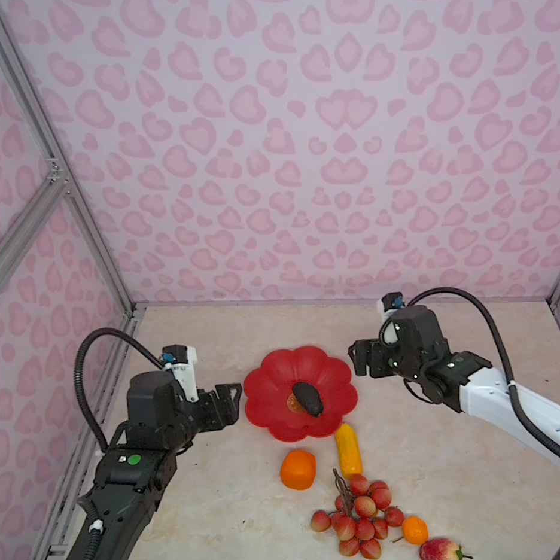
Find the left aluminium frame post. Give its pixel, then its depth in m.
(58, 164), 0.922 m
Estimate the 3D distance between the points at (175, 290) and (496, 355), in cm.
90.5
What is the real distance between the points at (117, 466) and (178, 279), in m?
0.745
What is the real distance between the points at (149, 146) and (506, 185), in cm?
78.5
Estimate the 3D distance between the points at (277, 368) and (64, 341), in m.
0.479
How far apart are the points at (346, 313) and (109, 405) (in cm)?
63.3
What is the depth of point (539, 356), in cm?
112.0
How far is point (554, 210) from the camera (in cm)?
106.4
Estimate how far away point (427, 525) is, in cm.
85.1
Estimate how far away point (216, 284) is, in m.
1.230
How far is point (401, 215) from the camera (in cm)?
107.1
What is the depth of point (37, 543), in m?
0.886
